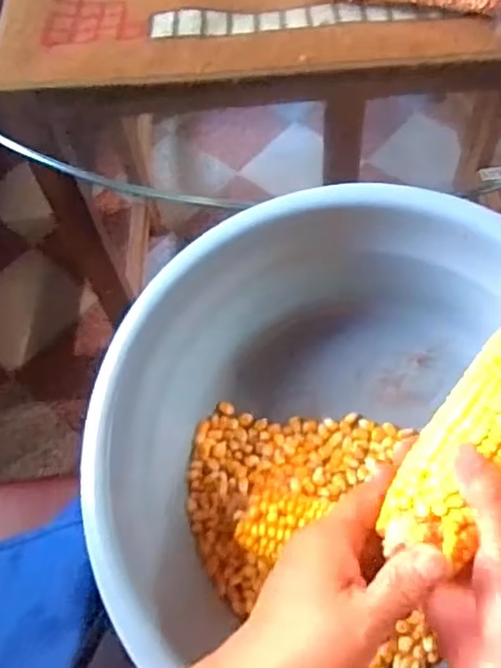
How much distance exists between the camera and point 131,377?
0.44 meters

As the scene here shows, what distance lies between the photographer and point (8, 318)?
1.14m

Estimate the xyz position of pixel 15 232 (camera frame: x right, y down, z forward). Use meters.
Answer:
(-0.404, -0.179, 1.141)

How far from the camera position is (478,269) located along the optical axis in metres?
0.45

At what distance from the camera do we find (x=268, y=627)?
0.35 m

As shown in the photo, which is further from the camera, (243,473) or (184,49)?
(184,49)

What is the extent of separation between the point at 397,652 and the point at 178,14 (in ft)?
1.83

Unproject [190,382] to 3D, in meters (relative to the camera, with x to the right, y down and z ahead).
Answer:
(-0.043, 0.033, 0.497)

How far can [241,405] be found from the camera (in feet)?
1.75

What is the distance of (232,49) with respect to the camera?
56.4 centimetres

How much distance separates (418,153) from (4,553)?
1.01 meters

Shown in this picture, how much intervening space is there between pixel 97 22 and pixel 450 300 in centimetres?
42.5

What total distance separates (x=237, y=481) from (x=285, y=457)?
0.130 feet

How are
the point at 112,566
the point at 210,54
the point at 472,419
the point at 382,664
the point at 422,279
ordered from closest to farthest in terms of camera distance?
the point at 472,419
the point at 112,566
the point at 382,664
the point at 422,279
the point at 210,54

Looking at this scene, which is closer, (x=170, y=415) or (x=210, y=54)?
(x=170, y=415)

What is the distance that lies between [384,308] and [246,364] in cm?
11.9

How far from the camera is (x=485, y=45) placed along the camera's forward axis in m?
0.56

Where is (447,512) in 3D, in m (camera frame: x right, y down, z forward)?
(0.096, 0.085, 0.331)

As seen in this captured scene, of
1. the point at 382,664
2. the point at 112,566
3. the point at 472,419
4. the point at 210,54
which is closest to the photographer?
the point at 472,419

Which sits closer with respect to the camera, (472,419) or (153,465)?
(472,419)

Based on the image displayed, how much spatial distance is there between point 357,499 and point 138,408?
0.526 ft

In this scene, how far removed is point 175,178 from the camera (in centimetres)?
129.7

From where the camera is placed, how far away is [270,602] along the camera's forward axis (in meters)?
0.36
